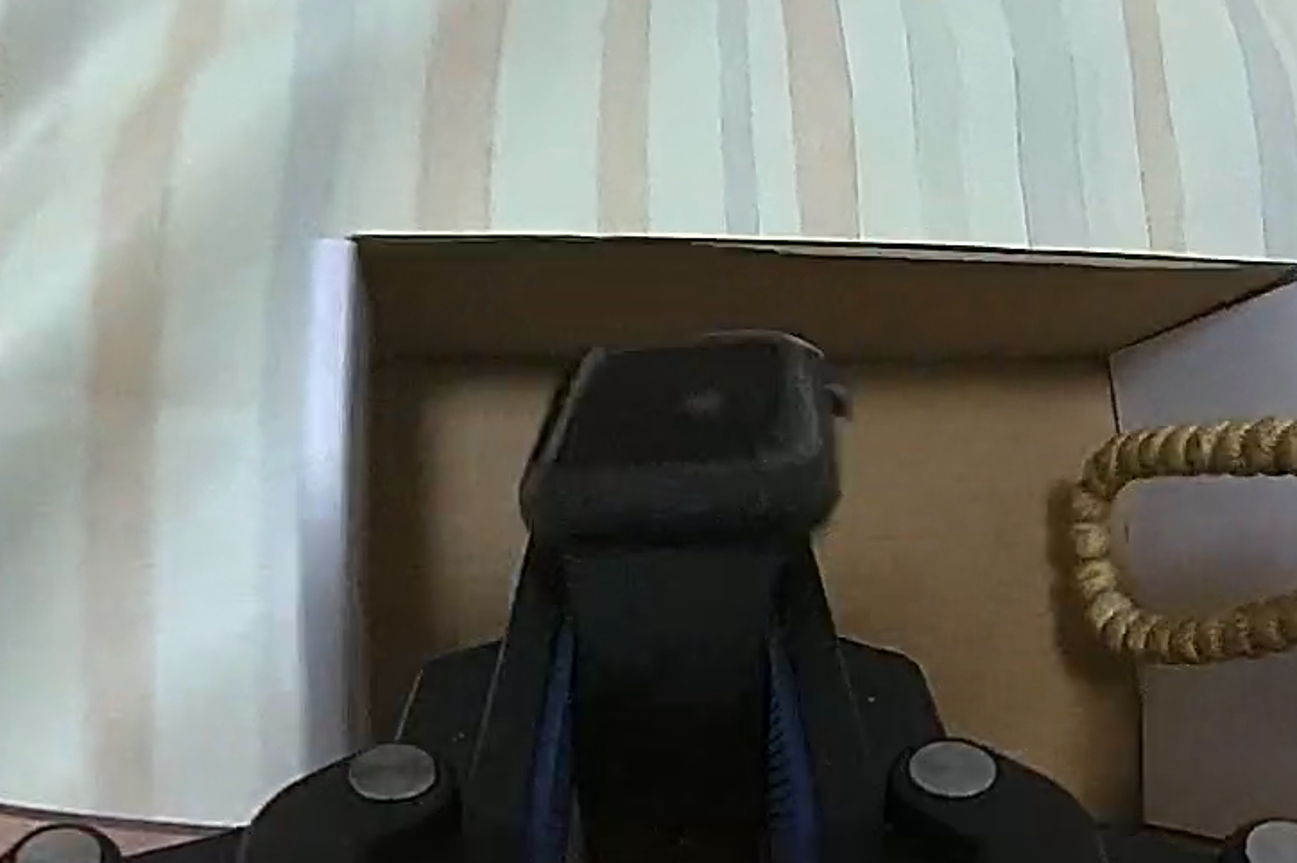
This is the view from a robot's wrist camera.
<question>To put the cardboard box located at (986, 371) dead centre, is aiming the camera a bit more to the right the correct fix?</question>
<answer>yes</answer>
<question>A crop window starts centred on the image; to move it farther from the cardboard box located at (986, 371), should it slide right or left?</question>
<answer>left</answer>
